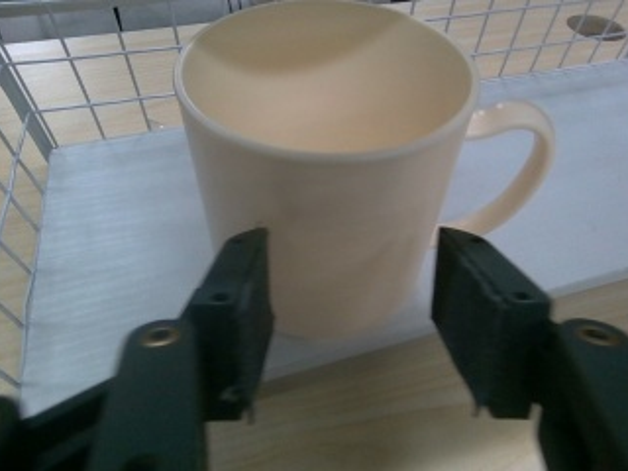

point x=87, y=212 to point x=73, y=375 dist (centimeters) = 8.1
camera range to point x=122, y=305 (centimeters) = 17.0
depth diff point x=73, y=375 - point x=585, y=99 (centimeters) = -12.9
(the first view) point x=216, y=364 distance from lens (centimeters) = 7.5
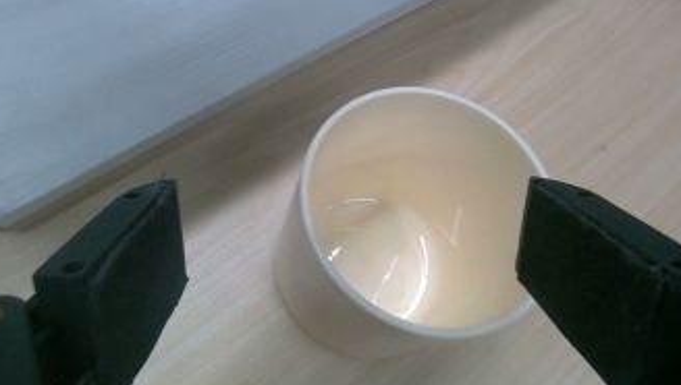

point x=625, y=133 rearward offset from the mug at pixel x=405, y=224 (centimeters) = 5.7
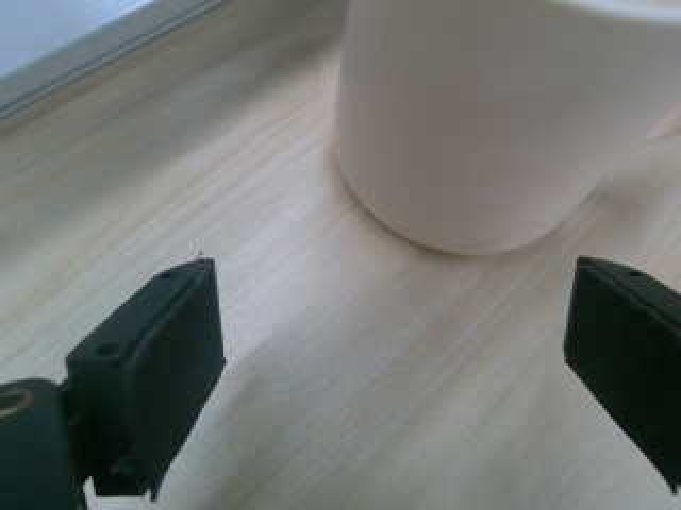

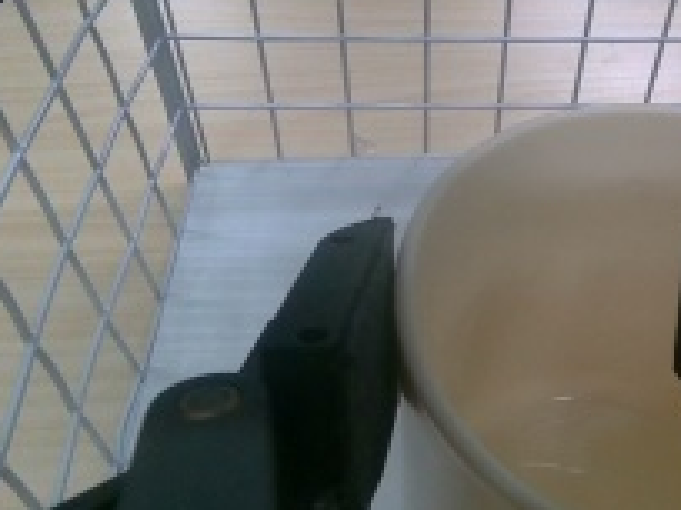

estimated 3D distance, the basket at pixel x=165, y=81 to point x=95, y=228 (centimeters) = 5.8
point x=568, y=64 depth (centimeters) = 30.7
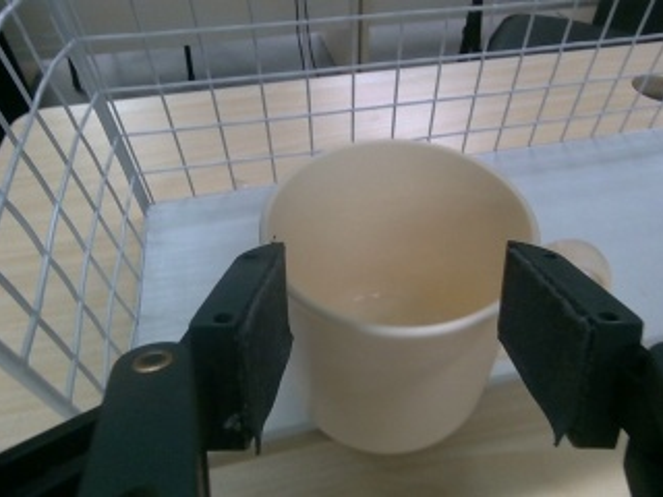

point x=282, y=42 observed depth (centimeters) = 153.6
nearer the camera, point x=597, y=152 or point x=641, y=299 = point x=641, y=299
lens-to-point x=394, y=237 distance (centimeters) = 19.8
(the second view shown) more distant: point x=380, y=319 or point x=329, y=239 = point x=329, y=239
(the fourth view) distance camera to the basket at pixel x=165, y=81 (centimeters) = 23.7
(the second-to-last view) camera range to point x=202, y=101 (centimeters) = 30.5
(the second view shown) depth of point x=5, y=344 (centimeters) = 5.4
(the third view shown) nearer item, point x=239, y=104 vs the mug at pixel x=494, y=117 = mug at pixel x=494, y=117
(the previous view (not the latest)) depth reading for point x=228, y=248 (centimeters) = 23.3
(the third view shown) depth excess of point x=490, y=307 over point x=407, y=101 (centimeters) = 4.4
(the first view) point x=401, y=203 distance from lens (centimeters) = 11.3
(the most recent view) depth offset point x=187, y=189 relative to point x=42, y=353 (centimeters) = 7.4
